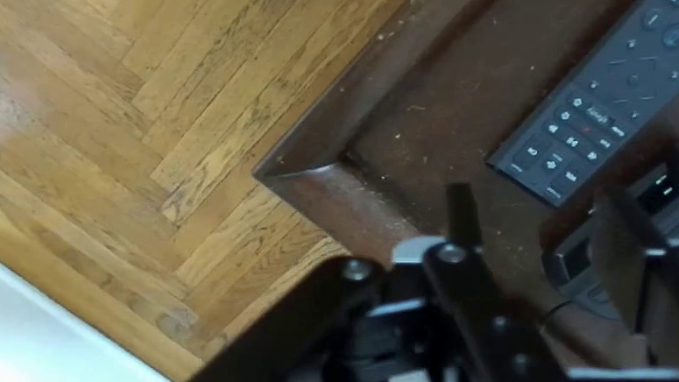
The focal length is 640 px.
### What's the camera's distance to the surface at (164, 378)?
approximately 157.3 cm

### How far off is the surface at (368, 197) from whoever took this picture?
approximately 36.4 cm

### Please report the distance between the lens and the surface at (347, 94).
approximately 32.1 cm

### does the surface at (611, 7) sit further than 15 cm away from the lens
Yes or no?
yes

